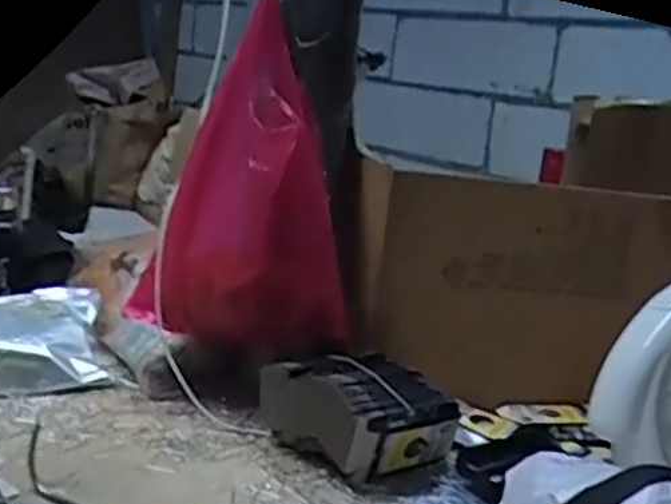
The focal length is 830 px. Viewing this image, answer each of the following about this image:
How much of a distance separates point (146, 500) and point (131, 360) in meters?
0.245

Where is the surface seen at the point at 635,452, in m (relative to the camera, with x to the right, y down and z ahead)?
(0.247, 0.165, 0.682)

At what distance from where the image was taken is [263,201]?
771 millimetres

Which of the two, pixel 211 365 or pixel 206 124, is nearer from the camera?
pixel 206 124

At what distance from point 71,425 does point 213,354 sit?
17.2 cm

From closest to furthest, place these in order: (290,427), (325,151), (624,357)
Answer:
(624,357)
(290,427)
(325,151)

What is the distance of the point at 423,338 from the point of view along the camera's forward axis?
3.068 ft

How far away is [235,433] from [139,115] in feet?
7.255

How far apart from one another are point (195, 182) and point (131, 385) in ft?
0.740

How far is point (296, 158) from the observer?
764 mm

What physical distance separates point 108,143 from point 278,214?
2212 millimetres

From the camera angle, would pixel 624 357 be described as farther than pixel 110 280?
No

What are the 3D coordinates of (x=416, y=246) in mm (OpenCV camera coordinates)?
(85, -6, 865)

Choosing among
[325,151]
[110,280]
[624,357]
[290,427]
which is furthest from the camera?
[110,280]

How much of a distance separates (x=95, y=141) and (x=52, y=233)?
5.948 ft

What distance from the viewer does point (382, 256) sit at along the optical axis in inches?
34.96

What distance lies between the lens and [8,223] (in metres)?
0.941

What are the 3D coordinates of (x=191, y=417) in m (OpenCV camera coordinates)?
(-0.138, 0.159, 0.799)

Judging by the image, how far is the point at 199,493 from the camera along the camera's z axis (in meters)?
0.672

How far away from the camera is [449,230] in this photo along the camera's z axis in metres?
0.834

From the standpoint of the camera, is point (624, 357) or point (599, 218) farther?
point (599, 218)

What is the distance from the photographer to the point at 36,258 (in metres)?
1.042

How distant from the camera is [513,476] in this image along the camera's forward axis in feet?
2.220
